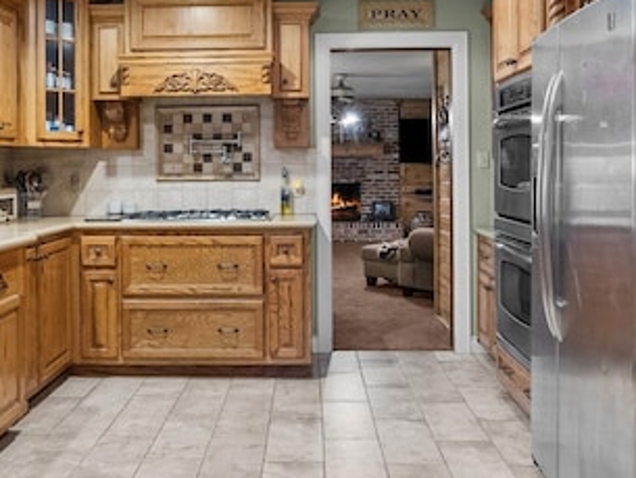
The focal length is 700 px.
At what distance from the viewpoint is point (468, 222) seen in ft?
15.5

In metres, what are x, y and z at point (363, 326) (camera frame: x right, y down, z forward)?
(0.35, 0.67, 5.58)

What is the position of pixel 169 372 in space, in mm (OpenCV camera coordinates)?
(-879, 776, 4168)

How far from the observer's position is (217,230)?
4.03 metres

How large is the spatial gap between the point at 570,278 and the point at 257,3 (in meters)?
2.69

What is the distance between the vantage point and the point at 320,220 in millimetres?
4698

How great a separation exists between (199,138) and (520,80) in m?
2.27

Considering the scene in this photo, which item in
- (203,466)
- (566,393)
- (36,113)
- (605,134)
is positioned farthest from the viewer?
(36,113)

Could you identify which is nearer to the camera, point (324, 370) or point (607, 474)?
point (607, 474)

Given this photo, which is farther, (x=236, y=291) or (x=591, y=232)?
(x=236, y=291)

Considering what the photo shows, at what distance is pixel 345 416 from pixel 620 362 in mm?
1731

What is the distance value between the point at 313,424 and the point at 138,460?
849mm

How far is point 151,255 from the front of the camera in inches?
159

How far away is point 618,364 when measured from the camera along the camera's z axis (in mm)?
2055

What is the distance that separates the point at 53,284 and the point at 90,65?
4.65 ft

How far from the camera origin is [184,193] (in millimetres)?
4673

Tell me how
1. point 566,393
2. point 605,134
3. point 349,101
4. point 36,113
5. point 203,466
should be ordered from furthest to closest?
1. point 349,101
2. point 36,113
3. point 203,466
4. point 566,393
5. point 605,134

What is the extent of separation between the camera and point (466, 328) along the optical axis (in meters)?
4.76

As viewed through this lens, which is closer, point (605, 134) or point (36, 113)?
point (605, 134)

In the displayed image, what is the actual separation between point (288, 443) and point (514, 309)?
1.22 meters

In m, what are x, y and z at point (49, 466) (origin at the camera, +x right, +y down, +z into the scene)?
(-1.10, 0.92, 2.89)

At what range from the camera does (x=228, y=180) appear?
15.4 ft

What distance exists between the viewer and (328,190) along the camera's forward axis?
15.8 ft
